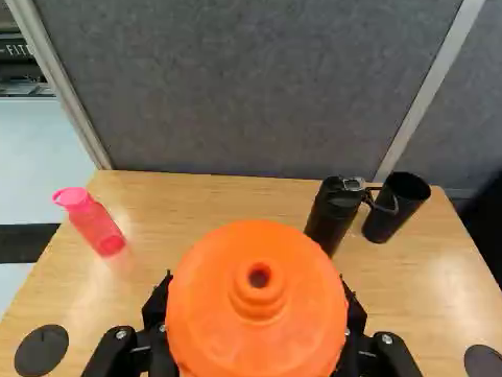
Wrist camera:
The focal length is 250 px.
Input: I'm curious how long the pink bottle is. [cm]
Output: 17.8 cm
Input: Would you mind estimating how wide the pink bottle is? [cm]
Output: 6.3 cm
